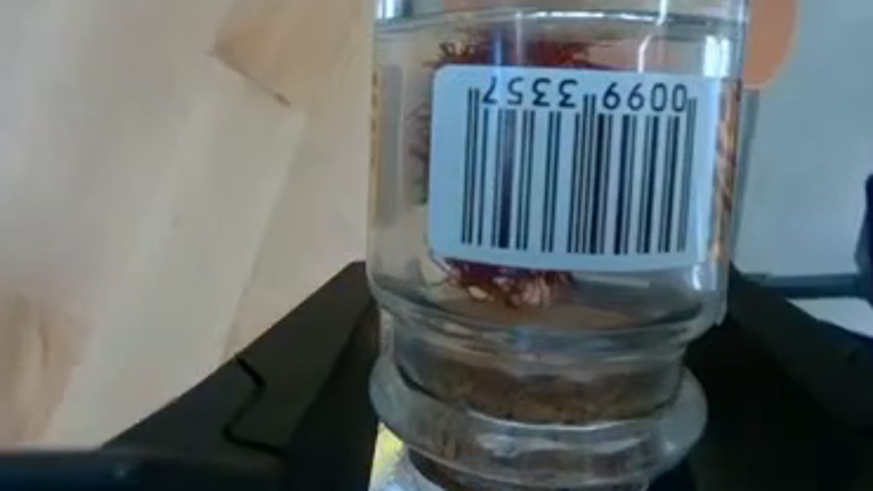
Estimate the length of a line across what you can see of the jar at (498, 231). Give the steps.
Physical size ≈ 3.7 cm
Edges: (368, 226), (728, 240)
Apparent size = √((728 − 368)² + (240 − 226)²) = 360 px
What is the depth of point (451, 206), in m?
0.07
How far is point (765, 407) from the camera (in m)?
0.07
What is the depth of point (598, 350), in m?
0.07
